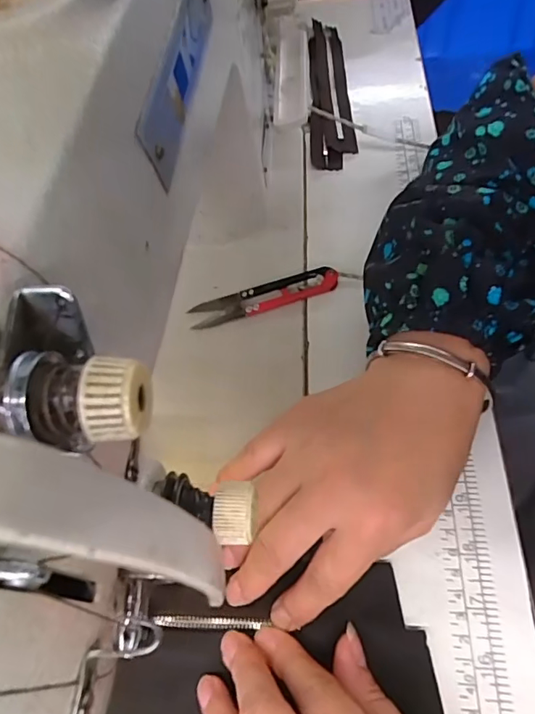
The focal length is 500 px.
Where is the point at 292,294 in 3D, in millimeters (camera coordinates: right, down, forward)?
(18, -43, 349)

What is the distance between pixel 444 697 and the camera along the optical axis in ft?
0.770

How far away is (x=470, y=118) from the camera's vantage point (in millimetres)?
314

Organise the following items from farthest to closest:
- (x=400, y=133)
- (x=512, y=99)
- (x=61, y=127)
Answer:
(x=400, y=133)
(x=512, y=99)
(x=61, y=127)

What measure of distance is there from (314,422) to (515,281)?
12.8 centimetres

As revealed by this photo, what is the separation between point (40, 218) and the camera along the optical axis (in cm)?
10.6

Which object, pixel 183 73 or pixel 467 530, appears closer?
pixel 183 73

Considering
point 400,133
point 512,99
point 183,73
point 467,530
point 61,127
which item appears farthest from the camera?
point 400,133

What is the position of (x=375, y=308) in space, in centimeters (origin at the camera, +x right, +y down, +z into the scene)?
(6.3, -2.8, 28.7)

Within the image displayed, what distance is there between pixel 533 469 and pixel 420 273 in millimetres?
269

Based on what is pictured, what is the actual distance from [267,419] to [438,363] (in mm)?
120

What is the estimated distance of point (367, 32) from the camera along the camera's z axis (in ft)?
1.620

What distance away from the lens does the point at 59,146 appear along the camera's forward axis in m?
0.118

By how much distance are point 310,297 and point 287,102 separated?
0.138 meters

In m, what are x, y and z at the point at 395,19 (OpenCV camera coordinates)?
(0.131, -0.345, 0.509)

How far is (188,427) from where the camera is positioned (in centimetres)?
31.4

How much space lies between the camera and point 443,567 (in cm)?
26.2

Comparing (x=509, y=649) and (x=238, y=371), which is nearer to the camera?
(x=509, y=649)

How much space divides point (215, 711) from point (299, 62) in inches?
15.66

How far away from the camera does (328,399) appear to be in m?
0.243

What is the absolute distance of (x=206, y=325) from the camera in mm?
348

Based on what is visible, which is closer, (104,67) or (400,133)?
(104,67)

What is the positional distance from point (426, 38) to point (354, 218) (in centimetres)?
46.9
